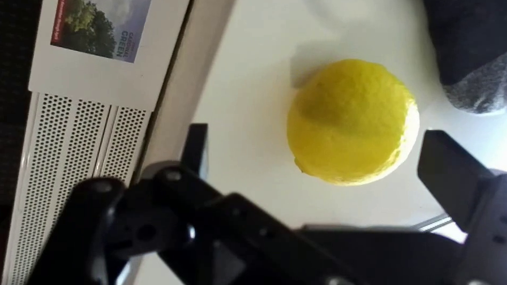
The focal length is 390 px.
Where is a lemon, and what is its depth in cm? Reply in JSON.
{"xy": [352, 118], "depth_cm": 19.7}
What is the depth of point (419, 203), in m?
0.33
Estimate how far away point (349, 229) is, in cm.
32.9
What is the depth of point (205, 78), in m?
0.23
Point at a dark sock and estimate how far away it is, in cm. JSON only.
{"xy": [506, 16], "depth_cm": 22.9}
